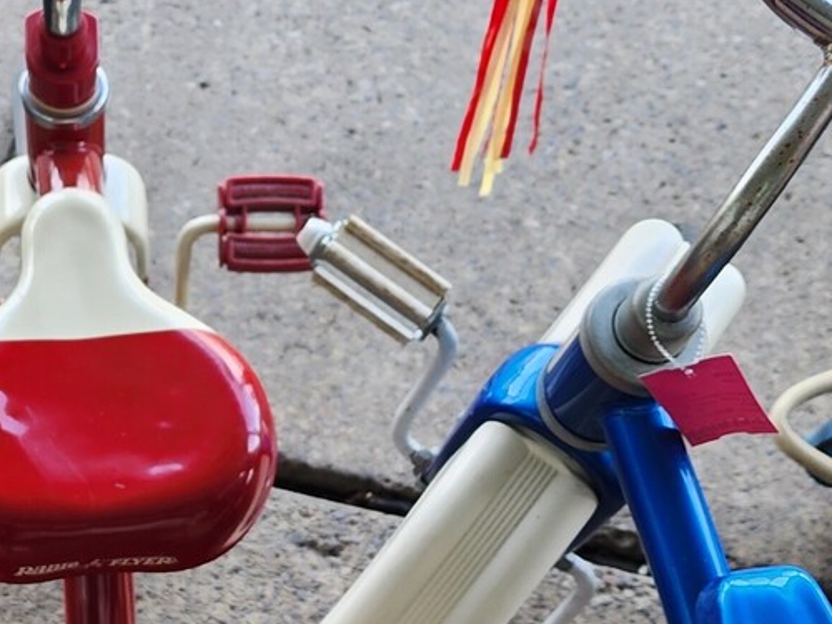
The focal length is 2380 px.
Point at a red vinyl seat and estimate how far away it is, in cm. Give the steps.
Pixel: (89, 420)
Edges: (62, 193), (105, 569)
Size in the image = √((105 - 62)² + (569 - 193)²) = 378 px
Actual size ≈ 19.1 cm
Depth = focal length × actual size / size in the image = 2380 × 19.1 / 378 = 120.3 cm
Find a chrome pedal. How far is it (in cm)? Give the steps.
Pixel: (375, 277)
Edges: (305, 225), (436, 321)
Size in the image = √((436 - 305)² + (321 - 225)²) = 162 px
Actual size ≈ 10.0 cm
Depth = focal length × actual size / size in the image = 2380 × 10.0 / 162 = 146.9 cm
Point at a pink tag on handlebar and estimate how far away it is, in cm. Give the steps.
Pixel: (709, 400)
Edges: (643, 378), (774, 426)
Size in the image = √((774 - 643)² + (426 - 378)²) = 140 px
Actual size ≈ 7.2 cm
Depth = focal length × actual size / size in the image = 2380 × 7.2 / 140 = 122.4 cm
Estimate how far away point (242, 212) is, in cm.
148.2
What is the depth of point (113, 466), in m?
1.187
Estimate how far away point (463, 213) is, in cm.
189.6
